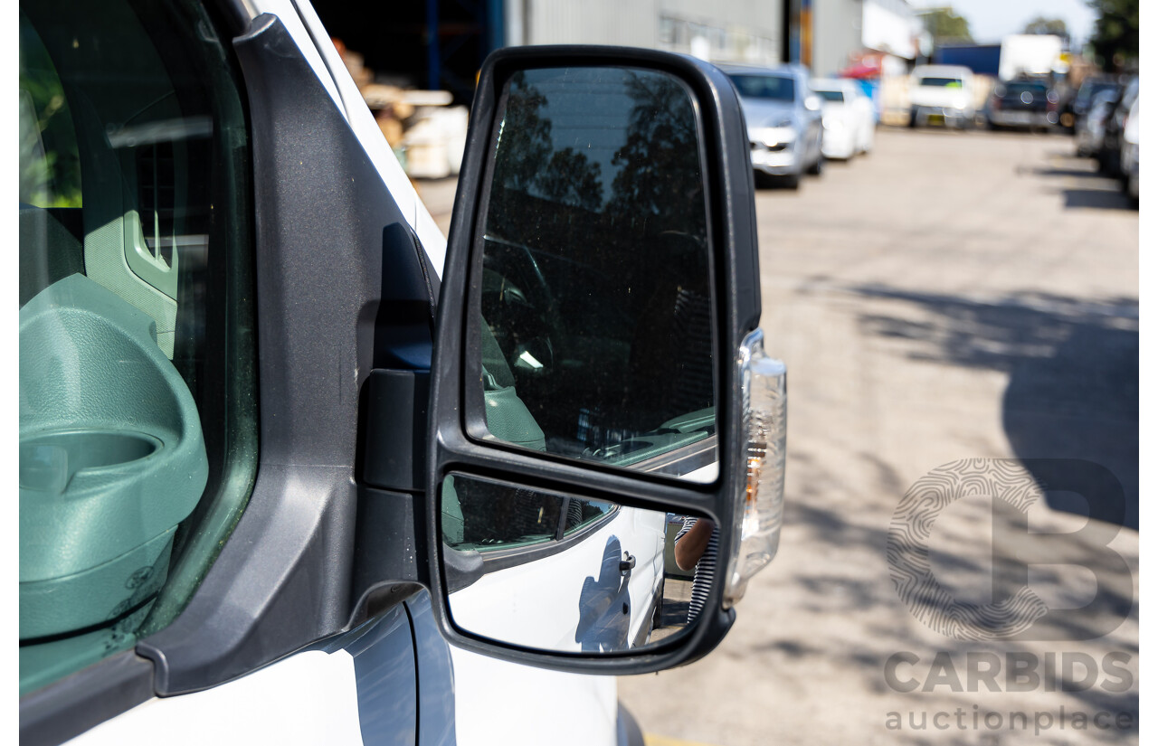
(1) If you measured the longest edge of the main mirror glass seen at (600, 276) and of the van side mirror, which would be greater?
Solution: The van side mirror.
(2) Tell me which is bigger: the black mirror housing or the lower convex mirror glass seen at (570, 567).
Solution: The black mirror housing.
(3) Can you estimate how wide the black mirror housing actually is?
Solution: About 6.7in.
